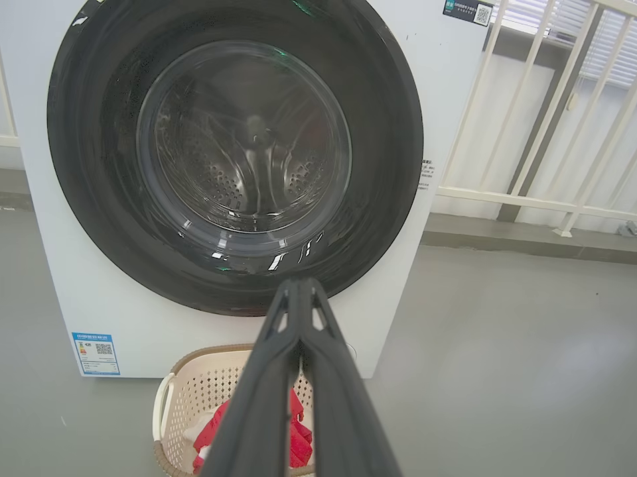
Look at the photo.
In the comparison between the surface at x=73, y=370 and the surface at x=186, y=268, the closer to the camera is the surface at x=186, y=268.
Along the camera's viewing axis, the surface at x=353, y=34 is 14.2 in out.
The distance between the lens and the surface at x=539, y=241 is 57.8 in.
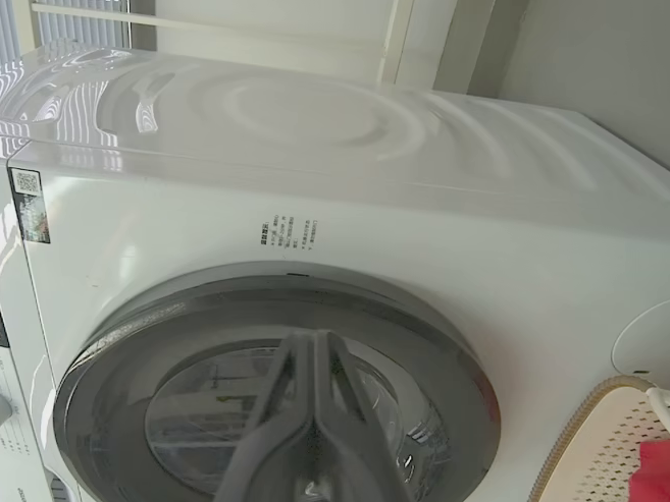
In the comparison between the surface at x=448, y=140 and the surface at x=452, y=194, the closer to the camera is the surface at x=452, y=194.
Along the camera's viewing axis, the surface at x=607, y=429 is 21.3 in out.
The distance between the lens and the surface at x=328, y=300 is 16.2 in.
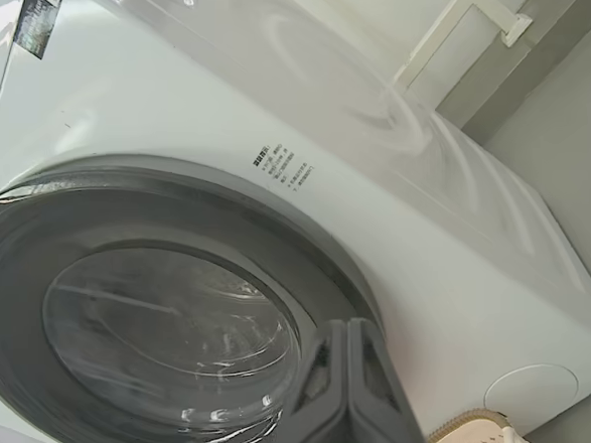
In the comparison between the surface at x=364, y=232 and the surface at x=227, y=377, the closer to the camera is the surface at x=364, y=232.
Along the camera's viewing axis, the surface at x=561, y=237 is 26.1 in out.
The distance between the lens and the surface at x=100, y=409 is 24.5 in.
